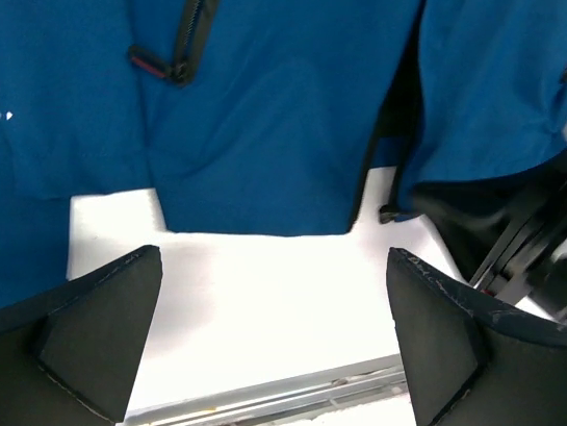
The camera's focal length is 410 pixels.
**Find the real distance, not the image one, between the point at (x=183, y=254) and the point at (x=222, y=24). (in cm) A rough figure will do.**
15 cm.

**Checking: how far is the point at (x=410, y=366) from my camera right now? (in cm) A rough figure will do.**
12 cm.

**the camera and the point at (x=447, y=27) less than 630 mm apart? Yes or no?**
Yes.

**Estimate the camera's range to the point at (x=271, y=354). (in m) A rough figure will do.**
0.33 m.

